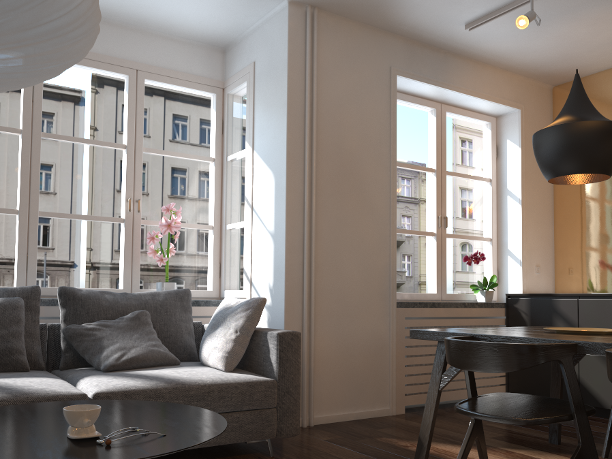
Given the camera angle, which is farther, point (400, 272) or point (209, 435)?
point (400, 272)

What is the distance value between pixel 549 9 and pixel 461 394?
2837 mm

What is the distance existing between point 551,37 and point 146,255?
50658 millimetres

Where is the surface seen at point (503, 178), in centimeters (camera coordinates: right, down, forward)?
(175, -45, 542)

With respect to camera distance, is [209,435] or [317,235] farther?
[317,235]

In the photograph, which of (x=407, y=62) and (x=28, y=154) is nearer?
(x=28, y=154)

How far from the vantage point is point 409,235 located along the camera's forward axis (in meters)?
59.2

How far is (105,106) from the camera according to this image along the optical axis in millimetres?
53143

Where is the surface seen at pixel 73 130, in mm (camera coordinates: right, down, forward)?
(-20871, -8883, 54601)

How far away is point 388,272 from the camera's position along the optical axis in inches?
171

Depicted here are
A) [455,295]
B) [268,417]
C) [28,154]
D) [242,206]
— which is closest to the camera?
[268,417]

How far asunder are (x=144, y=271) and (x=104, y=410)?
52.4 meters

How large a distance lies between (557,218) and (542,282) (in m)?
0.61

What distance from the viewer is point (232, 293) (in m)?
4.46

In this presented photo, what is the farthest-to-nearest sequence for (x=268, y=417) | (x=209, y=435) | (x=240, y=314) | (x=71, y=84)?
(x=71, y=84), (x=240, y=314), (x=268, y=417), (x=209, y=435)

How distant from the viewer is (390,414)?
4.23 metres

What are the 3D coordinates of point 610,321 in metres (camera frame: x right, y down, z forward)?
(2.15, 0.65, 4.25)

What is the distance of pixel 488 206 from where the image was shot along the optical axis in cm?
1601

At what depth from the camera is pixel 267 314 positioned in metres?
4.02

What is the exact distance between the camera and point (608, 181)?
510 centimetres

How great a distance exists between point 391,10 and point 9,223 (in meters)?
55.1

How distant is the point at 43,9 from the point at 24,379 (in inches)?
72.8

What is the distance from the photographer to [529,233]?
5279 mm
